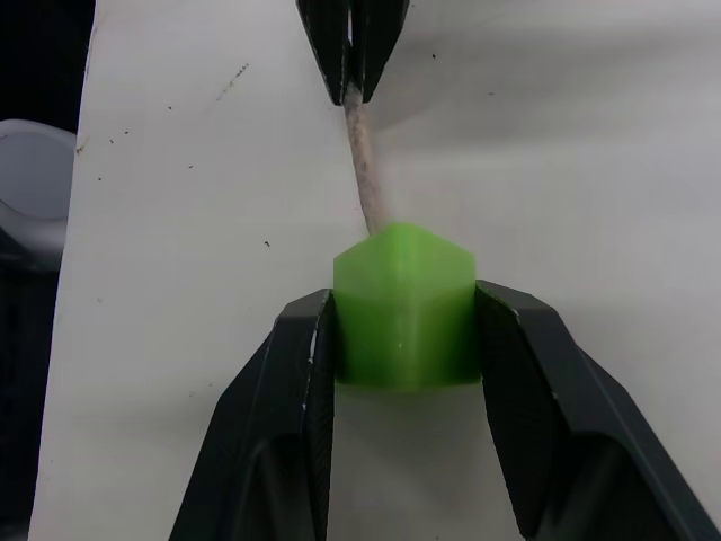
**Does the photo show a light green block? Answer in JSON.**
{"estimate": true}

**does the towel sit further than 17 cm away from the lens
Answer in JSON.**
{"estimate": null}

